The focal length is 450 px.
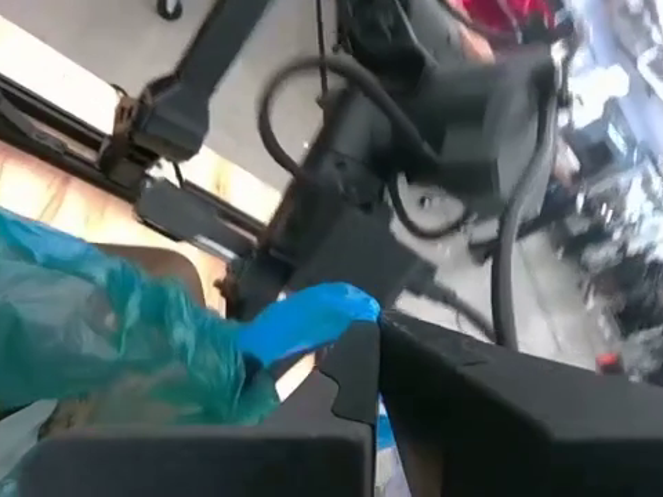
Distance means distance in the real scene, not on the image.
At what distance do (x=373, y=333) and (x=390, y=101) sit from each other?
0.173 metres

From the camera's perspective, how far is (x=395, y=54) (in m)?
0.240

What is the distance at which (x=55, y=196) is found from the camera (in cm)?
51.3

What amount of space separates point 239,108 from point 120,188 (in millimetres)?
1907

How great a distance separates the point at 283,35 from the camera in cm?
318.0

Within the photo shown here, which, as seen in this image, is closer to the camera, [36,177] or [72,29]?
[36,177]

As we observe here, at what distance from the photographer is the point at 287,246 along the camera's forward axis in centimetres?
23.0

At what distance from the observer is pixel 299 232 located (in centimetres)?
23.2

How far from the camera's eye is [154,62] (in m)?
1.957

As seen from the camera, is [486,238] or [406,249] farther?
[486,238]

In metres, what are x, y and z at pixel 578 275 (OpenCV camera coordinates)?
(2.867, 0.314, 5.168)

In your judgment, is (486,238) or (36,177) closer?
(36,177)

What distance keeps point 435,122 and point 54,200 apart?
1.535 ft

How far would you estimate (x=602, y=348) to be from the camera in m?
5.187

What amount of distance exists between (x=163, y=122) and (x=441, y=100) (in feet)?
1.187

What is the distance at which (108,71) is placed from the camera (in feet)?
5.715

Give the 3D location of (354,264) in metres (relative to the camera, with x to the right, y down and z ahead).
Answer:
(0.011, 0.008, 0.212)
